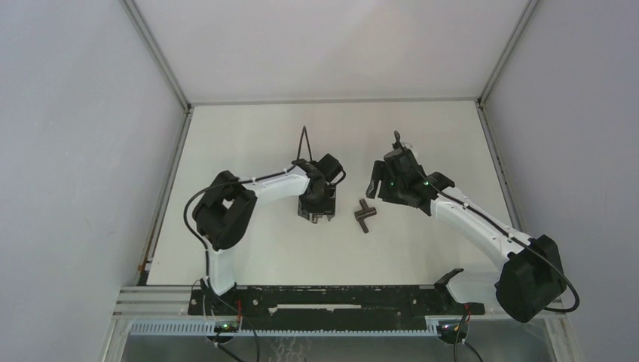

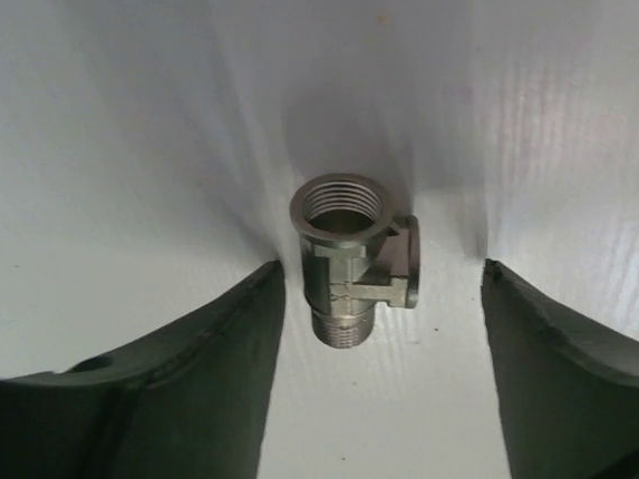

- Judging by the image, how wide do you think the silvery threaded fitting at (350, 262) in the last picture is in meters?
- The width across the silvery threaded fitting at (350, 262) in the last picture works out to 0.031 m.
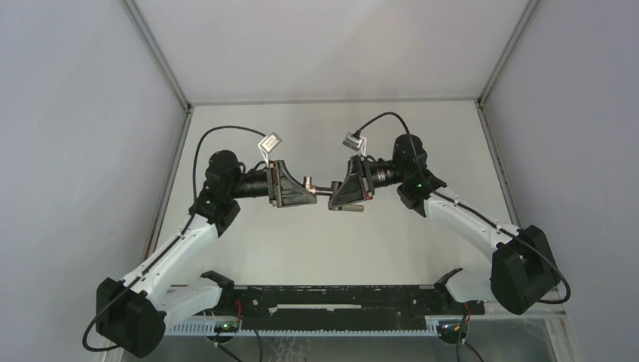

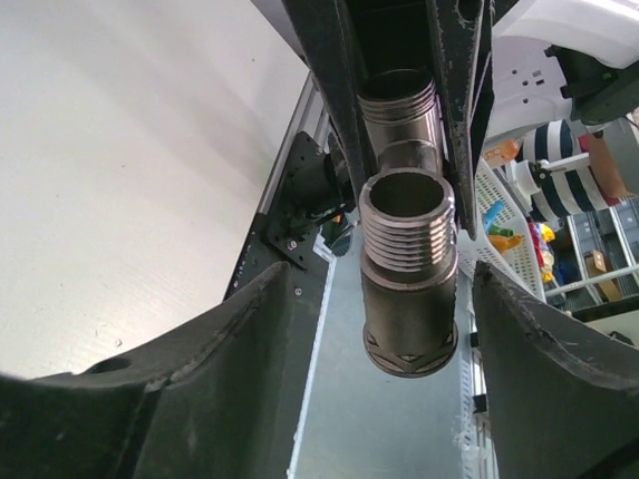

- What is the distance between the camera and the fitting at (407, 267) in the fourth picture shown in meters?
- The fitting at (407, 267) in the fourth picture shown has a depth from the camera of 0.104 m.
